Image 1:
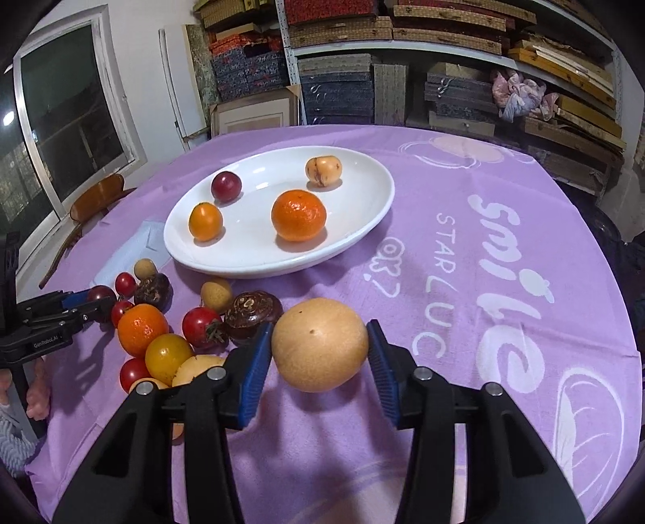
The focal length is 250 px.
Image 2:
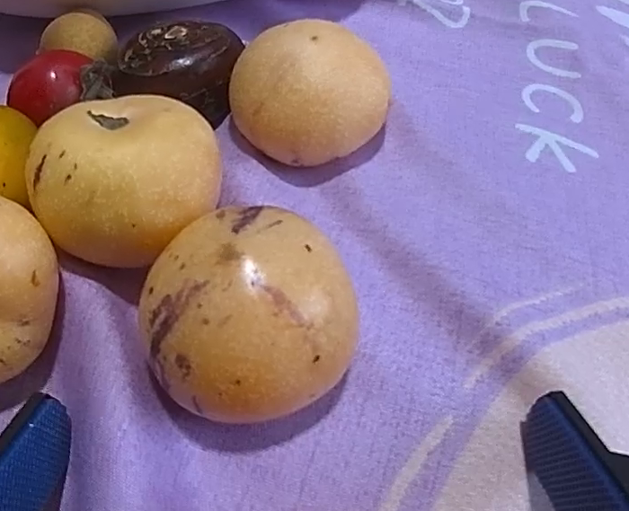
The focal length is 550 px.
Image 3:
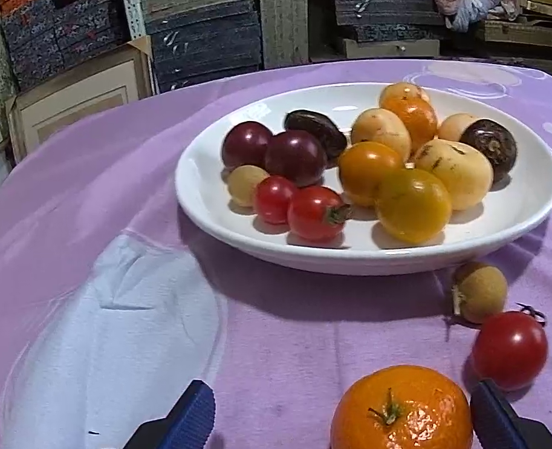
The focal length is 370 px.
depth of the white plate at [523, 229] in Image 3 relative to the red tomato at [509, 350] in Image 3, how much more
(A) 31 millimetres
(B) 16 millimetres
(A)
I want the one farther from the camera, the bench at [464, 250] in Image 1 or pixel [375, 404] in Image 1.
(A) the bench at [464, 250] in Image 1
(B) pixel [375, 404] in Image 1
(A)
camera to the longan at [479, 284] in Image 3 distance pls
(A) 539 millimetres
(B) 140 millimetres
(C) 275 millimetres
(B)
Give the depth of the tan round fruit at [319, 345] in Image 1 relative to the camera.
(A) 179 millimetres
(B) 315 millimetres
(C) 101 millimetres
(C)
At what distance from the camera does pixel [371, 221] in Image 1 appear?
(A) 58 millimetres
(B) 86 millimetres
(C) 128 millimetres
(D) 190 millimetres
(D)
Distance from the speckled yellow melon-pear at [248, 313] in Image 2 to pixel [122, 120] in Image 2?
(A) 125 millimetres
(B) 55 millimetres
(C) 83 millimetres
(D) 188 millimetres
(B)
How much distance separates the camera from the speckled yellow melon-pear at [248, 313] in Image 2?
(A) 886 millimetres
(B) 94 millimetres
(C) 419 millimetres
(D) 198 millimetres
(B)
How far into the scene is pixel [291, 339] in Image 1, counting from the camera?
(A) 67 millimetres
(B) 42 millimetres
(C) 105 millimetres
(C)
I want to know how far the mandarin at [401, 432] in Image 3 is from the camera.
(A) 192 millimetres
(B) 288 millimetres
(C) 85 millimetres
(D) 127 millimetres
(C)
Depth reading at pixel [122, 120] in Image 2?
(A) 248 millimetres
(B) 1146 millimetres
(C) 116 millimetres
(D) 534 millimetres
(C)
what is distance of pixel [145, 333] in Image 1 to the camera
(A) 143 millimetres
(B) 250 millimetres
(A)
